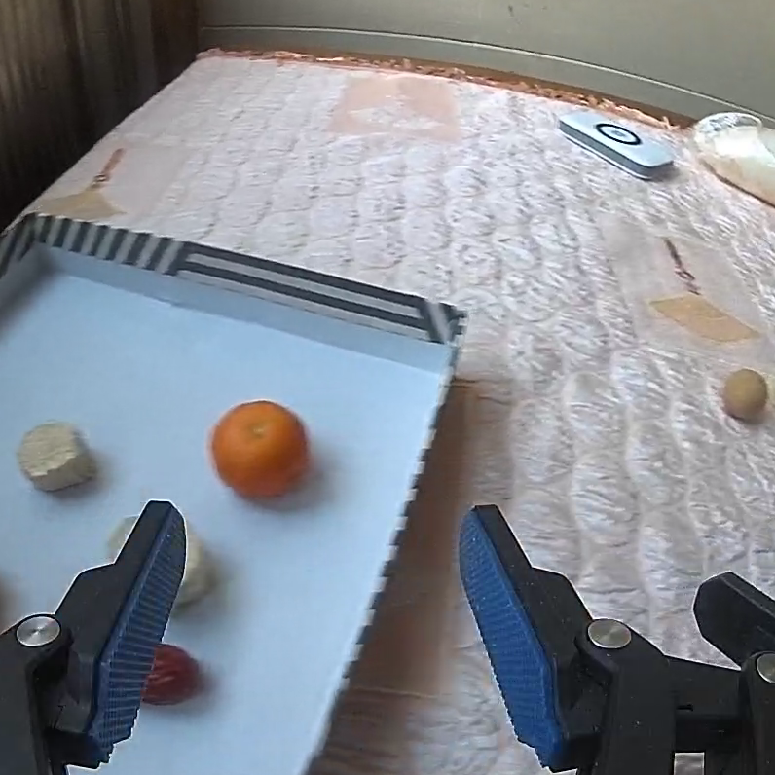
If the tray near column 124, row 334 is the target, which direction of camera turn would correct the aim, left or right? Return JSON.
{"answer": "left"}
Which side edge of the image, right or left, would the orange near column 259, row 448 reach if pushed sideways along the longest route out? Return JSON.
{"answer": "right"}
